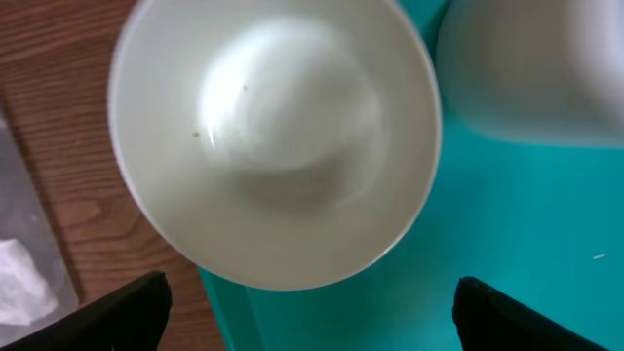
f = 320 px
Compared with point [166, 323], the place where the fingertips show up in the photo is higher.
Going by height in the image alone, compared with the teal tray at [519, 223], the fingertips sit lower.
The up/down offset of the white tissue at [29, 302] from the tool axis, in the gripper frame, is 90 mm down.
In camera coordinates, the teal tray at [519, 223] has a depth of 147 mm.
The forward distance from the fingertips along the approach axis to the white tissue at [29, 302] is 75 mm.
